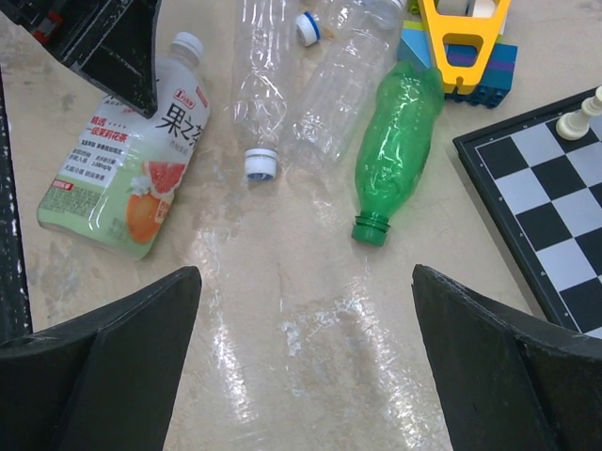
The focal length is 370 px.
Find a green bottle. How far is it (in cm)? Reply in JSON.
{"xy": [396, 145], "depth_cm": 30.8}
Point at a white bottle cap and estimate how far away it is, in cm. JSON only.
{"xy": [308, 30], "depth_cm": 38.9}
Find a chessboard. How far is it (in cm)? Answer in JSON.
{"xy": [536, 178], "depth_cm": 32.6}
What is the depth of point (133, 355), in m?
0.095
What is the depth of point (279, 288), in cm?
33.4
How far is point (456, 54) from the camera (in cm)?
35.3
